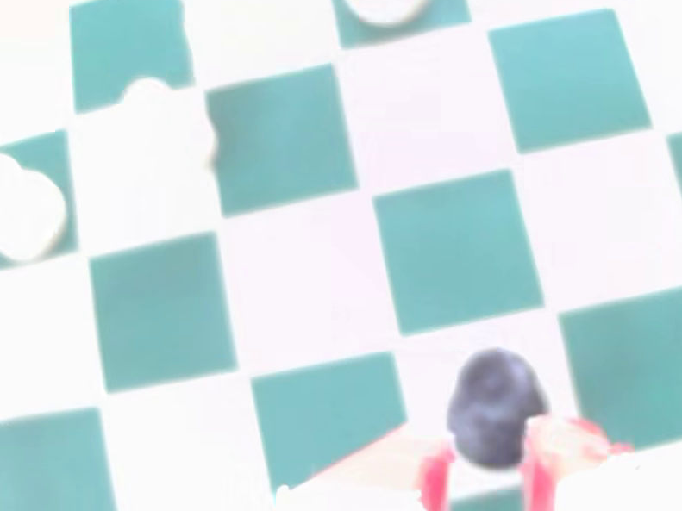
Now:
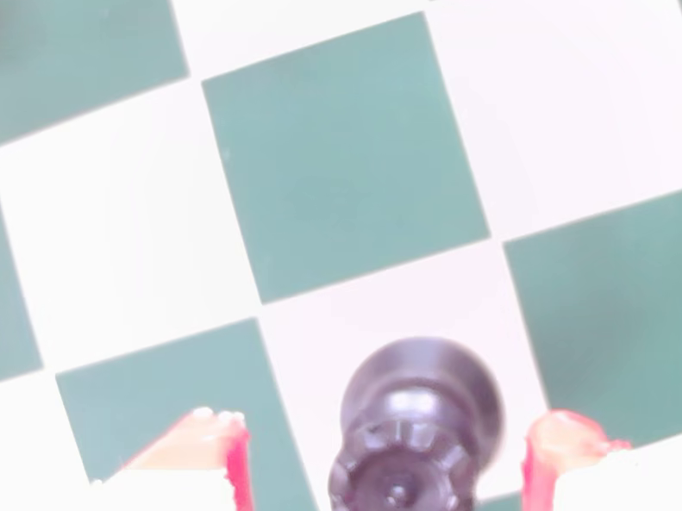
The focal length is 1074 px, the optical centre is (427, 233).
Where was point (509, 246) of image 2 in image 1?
[560, 315]
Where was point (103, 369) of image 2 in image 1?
[285, 377]
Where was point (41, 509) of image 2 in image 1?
[218, 469]
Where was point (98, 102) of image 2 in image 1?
[298, 202]
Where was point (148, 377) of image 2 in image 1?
[312, 381]
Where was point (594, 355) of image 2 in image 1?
[607, 386]
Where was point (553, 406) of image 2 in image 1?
[577, 419]
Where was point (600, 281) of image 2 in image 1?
[614, 339]
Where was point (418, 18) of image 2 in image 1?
[507, 172]
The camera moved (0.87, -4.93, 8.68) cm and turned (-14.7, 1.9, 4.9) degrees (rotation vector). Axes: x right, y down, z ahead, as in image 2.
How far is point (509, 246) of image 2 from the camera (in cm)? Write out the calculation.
Same point in image 1: (560, 315)
Lens distortion: small
With the camera's turn undone = (560, 315) rotated by (14.7, -1.9, -4.9) degrees = (520, 27)
Disparity in y = 27 - 246 = -219 px
Pixels from centre = 27 - 233 = -206 px
Depth = (focal length * move down - pixels from centre * move ahead) / disparity = (1074 * (-4.93) - (-206) * 8.68) / (-219) = (-5294.82 - (-1788.08)) / (-219) = -3506.74 / (-219) = 16.0 cm
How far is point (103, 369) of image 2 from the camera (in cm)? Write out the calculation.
Same point in image 1: (285, 377)
Lens distortion: too large to triangulate
Depth by eye: about 16.2 cm
